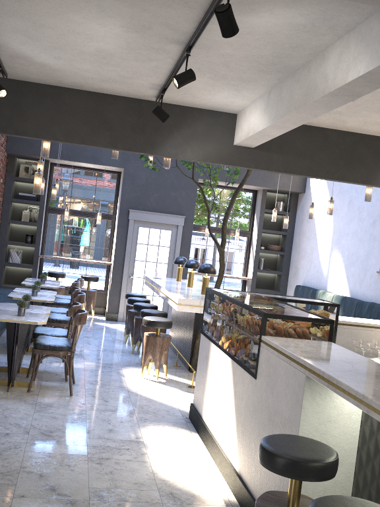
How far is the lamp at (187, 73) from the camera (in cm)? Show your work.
Opposite edges: (190, 54), (174, 84)
Real size ≈ 22.8 cm
Size in the image = √((190 - 174)² + (84 - 54)²) = 34 px
Focal length ≈ 590 px
Depth = focal length · real size / size in the image = 590 · 22.8 / 34 = 395.6 cm
